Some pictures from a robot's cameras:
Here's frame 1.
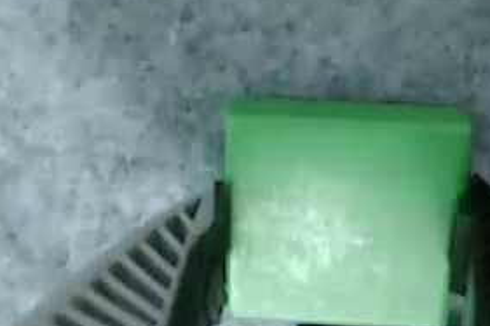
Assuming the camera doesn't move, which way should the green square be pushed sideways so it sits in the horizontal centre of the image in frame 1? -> left
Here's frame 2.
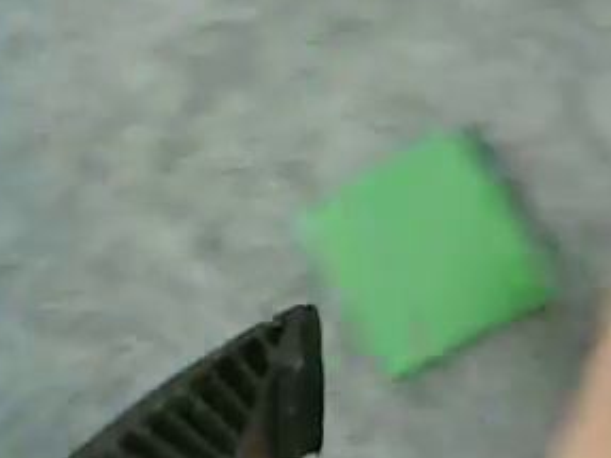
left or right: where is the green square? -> right
